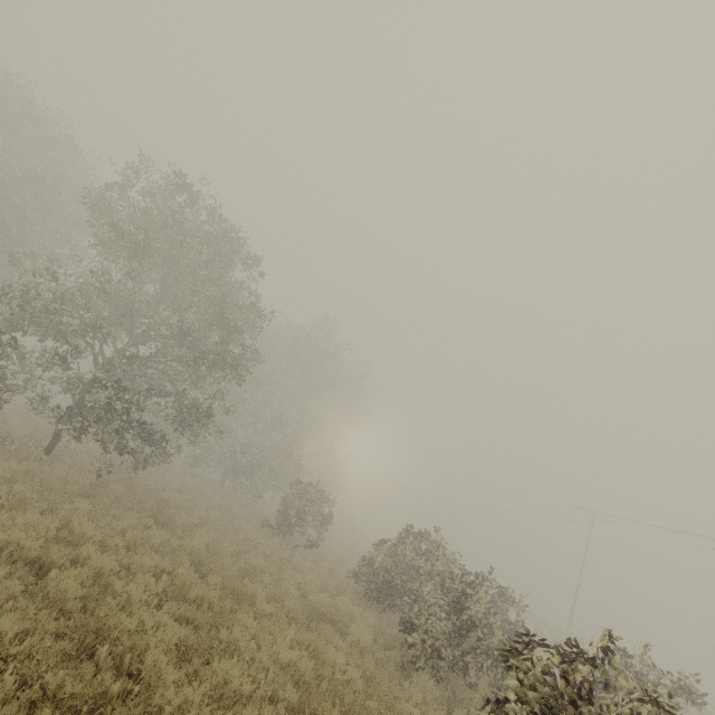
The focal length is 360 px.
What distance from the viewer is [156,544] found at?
377 inches

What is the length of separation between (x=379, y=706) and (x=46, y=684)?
193 inches

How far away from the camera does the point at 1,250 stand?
57.9ft

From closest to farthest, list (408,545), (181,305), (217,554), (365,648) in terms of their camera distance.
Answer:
(365,648), (217,554), (408,545), (181,305)

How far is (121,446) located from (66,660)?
7.88 meters

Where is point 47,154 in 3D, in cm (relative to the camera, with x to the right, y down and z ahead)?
(-1661, -1087, 1916)

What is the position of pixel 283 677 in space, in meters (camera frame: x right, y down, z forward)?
(-1.26, 5.44, 6.07)

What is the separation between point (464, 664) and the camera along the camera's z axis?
8.86 metres

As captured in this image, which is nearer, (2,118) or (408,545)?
(408,545)

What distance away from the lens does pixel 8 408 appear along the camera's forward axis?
19.9 metres

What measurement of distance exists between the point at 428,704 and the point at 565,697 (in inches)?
172

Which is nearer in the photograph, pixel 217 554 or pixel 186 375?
pixel 217 554

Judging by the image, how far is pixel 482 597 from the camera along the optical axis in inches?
367

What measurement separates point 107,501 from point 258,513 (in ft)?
46.6

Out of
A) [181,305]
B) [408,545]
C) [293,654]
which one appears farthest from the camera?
[181,305]

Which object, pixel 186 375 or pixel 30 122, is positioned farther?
pixel 30 122

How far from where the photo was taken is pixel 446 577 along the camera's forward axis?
1346 centimetres

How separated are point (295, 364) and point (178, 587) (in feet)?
76.6

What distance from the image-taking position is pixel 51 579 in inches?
229

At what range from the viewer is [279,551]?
1590cm

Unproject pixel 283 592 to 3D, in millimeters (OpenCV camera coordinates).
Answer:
(-1987, 6290, 9562)

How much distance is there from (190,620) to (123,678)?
2.08 meters
